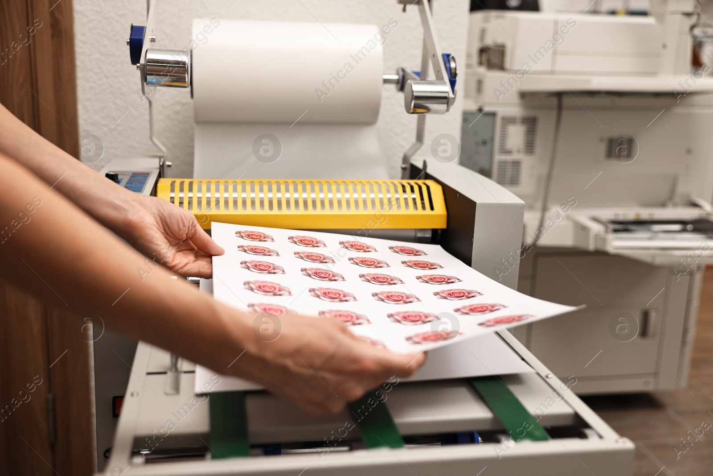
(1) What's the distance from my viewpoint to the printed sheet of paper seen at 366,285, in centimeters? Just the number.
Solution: 109
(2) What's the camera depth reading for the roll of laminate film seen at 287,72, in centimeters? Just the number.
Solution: 136
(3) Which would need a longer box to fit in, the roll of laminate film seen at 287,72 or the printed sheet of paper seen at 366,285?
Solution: printed sheet of paper
